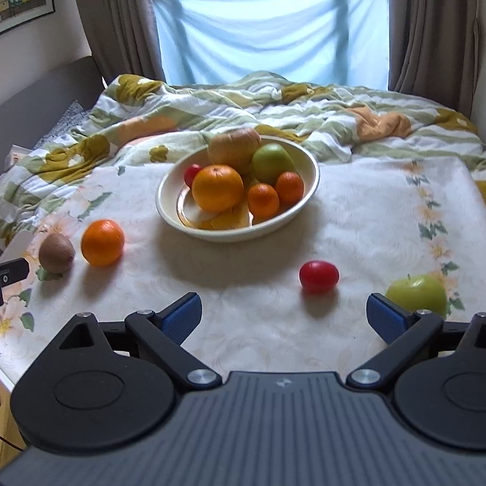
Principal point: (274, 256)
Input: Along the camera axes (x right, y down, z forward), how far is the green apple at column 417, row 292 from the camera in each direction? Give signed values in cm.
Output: (9.6, 4.5, 18.0)
